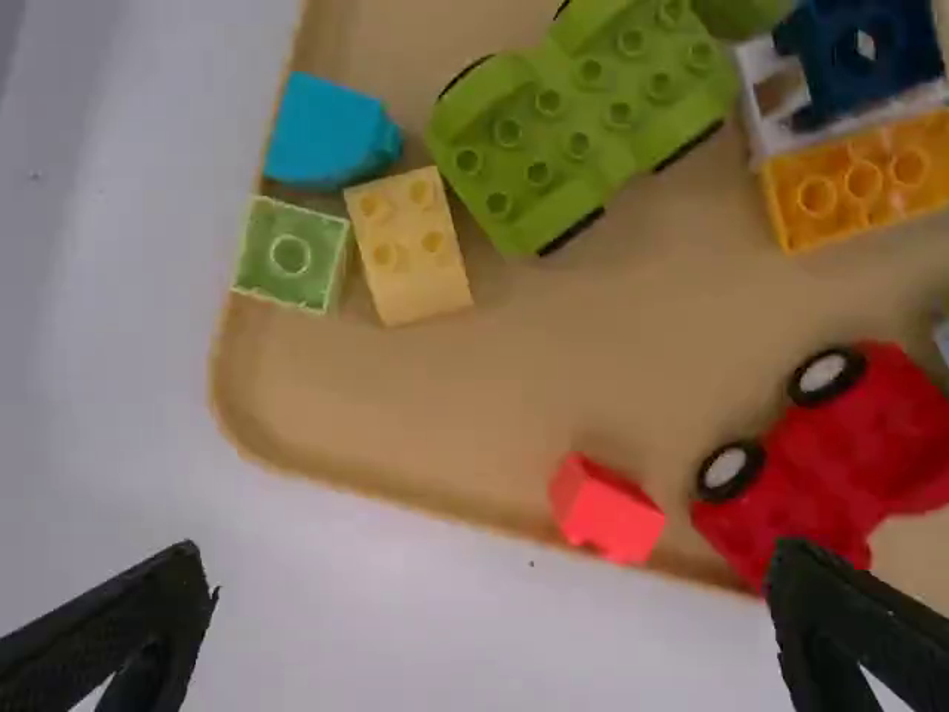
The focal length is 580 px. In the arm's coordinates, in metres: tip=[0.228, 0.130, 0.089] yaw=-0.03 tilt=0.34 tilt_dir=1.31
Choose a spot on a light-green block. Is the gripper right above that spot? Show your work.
Light-green block: at (289, 257)
Where the gripper would land: (463, 411)
Gap right in the picture: about -0.057 m
Gap up in the picture: about 0.057 m
Picture right, in the arm's axes = (cos(yaw), sin(yaw)) = (cos(-0.03), sin(-0.03)) = (1.000, -0.030)
Picture up, in the arm's axes = (-sin(yaw), cos(yaw)) = (0.030, 1.000)
Move = gap right * picture right + gap up * picture up = -0.057 * (1.000, -0.030) + 0.057 * (0.030, 1.000) = (-0.055, 0.059) m
New position = tip + move = (0.228, 0.130) + (-0.055, 0.059) = (0.173, 0.189) m
Length of the move = sqrt((-0.055)^2 + 0.059^2) = 0.081 m
Lined up (within 0.02 m)? 0.081 >= 0.02, so no
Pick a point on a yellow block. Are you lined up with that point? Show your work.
Yellow block: at (408, 245)
Where the gripper would land: (463, 411)
Gap right in the picture: about -0.018 m
Gap up in the picture: about 0.060 m
Picture right, in the arm's axes = (cos(yaw), sin(yaw)) = (cos(-0.03), sin(-0.03)) = (1.000, -0.030)
Picture up, in the arm's axes = (-sin(yaw), cos(yaw)) = (0.030, 1.000)
Move = gap right * picture right + gap up * picture up = -0.018 * (1.000, -0.030) + 0.060 * (0.030, 1.000) = (-0.016, 0.061) m
New position = tip + move = (0.228, 0.130) + (-0.016, 0.061) = (0.212, 0.191) m
Length of the move = sqrt((-0.016)^2 + 0.061^2) = 0.063 m
Lined up (within 0.02 m)? 0.063 >= 0.02, so no
